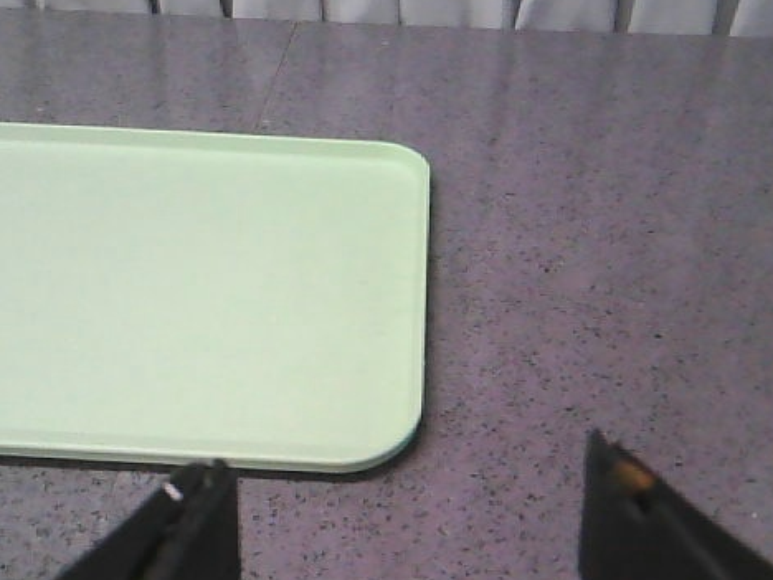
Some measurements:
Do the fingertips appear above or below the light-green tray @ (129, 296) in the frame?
below
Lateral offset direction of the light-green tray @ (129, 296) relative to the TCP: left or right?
left
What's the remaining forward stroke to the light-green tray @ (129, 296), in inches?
11.2
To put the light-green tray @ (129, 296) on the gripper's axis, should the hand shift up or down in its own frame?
down
